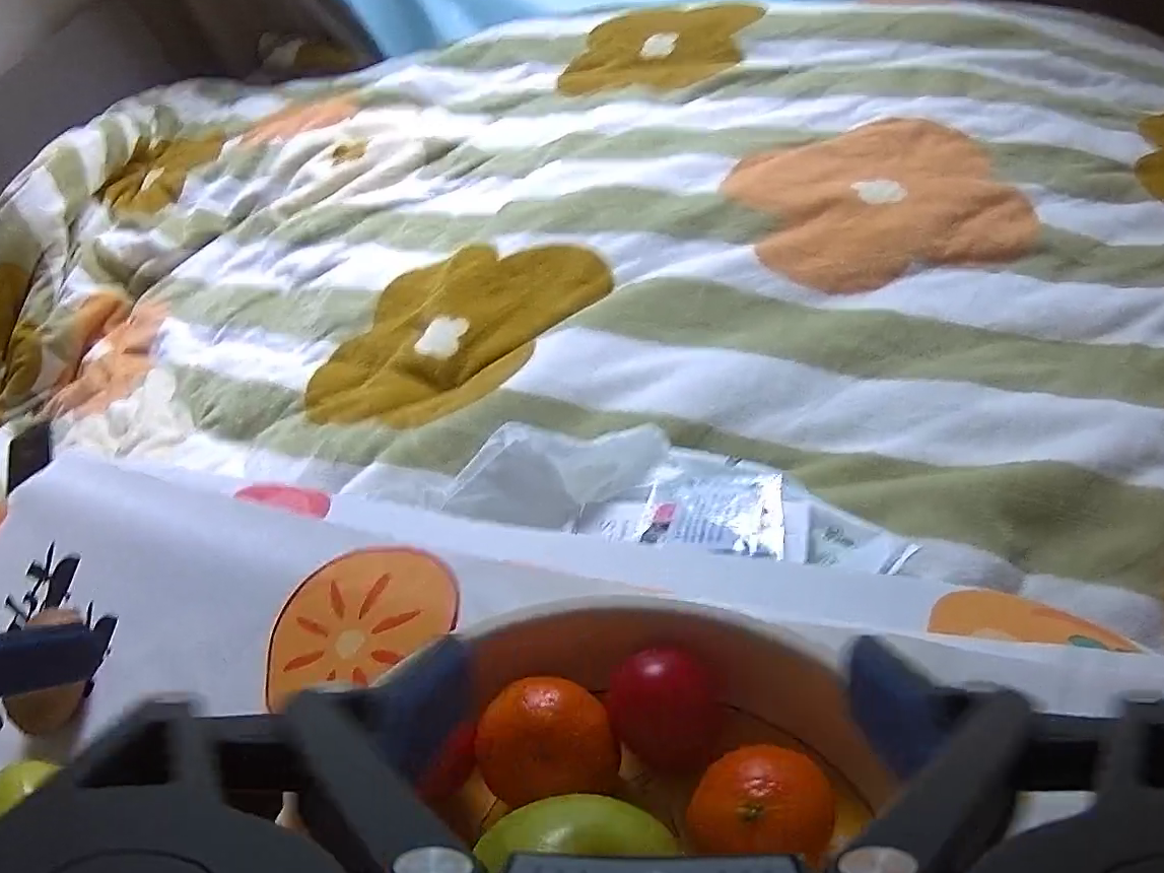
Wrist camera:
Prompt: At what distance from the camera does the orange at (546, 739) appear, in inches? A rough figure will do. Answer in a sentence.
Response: The range from the camera to the orange at (546, 739) is 7 inches.

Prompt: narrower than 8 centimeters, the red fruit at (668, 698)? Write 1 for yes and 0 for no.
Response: 1

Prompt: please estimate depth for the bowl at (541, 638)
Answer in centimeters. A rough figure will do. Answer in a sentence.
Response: In this image, the depth of the bowl at (541, 638) is roughly 21 centimeters.

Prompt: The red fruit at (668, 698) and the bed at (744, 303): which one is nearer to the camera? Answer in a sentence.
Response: Looking at the red fruit at (668, 698) and the bed at (744, 303), what sits nearer the lens is the red fruit.

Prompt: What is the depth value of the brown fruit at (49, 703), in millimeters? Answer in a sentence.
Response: The distance from the camera to the brown fruit at (49, 703) is 242 millimeters.

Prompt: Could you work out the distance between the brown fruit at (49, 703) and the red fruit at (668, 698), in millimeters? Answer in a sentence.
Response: The distance from the brown fruit at (49, 703) to the red fruit at (668, 698) is 278 millimeters.

